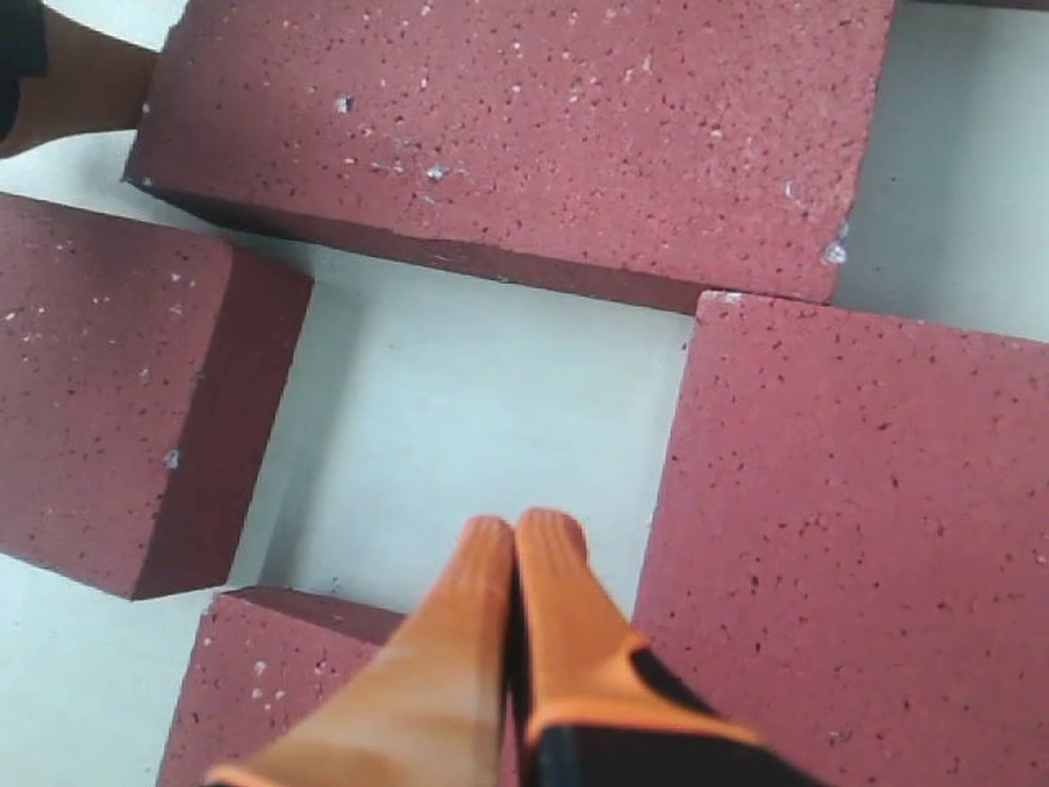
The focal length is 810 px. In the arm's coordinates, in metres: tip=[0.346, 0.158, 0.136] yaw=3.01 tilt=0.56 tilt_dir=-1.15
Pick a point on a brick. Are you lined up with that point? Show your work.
Brick: at (148, 336)
Going straight down, the gripper lands at: (659, 510)
Gap right in the picture: about -0.164 m
Gap up in the picture: about 0.054 m
Picture right, in the arm's axes = (cos(yaw), sin(yaw)) = (cos(3.01), sin(3.01)) = (-0.991, 0.131)
Picture up, in the arm's axes = (-sin(yaw), cos(yaw)) = (-0.131, -0.991)
Move = gap right * picture right + gap up * picture up = -0.164 * (-0.991, 0.131) + 0.054 * (-0.131, -0.991) = (0.155, -0.075) m
Target = tip + move = (0.346, 0.158) + (0.155, -0.075) = (0.501, 0.083) m
Length of the move = sqrt(0.155^2 + (-0.075)^2) = 0.172 m
Lined up (within 0.02 m)? 0.172 >= 0.02, so no
